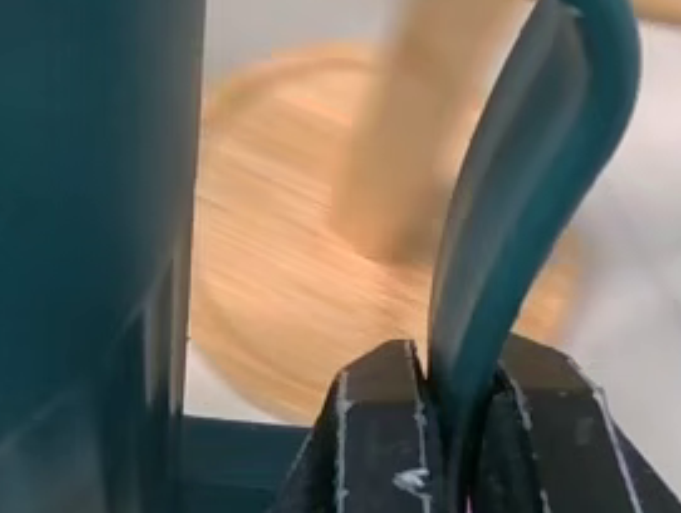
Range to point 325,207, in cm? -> Approx. 28 centimeters
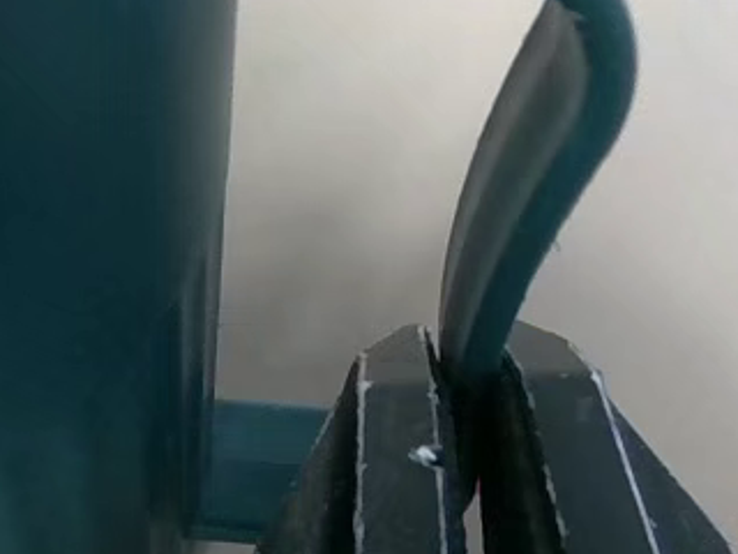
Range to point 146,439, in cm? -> Approx. 8 centimeters
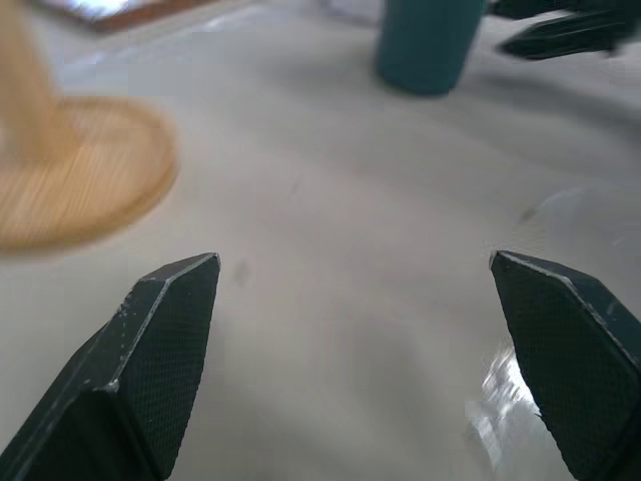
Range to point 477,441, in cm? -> Approx. 12 centimeters
